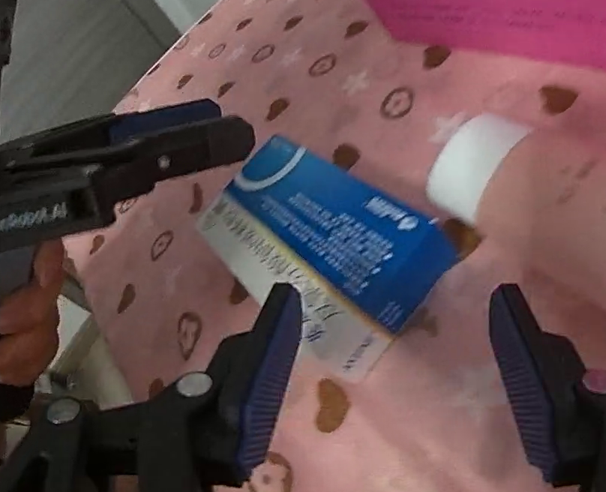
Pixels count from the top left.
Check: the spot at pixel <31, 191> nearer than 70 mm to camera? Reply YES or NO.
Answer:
NO.
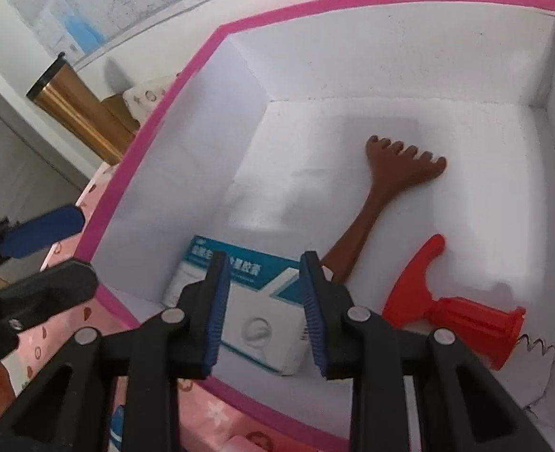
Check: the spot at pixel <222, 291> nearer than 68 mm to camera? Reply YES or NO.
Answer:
NO.
